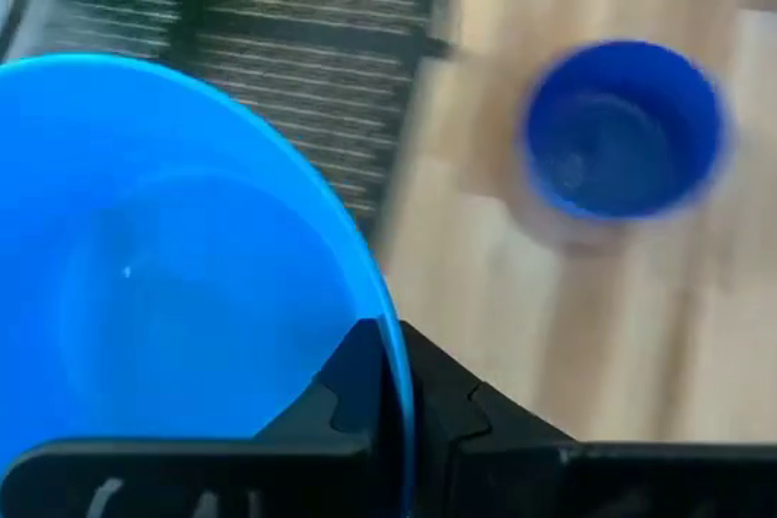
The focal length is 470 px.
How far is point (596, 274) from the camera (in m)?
0.307
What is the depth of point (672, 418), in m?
0.284
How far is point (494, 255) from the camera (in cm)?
32.2
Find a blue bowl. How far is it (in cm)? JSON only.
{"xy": [625, 116], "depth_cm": 31.9}
